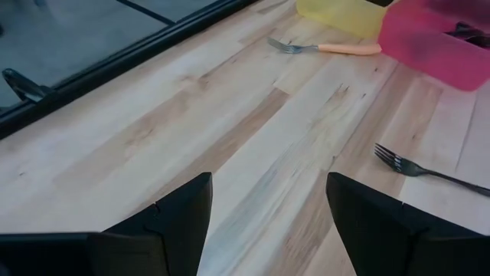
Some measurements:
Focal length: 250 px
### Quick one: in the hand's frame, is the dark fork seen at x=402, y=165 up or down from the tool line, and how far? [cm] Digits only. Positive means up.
-7.3

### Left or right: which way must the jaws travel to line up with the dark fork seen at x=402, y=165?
right

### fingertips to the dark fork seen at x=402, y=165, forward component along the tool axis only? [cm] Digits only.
17.2

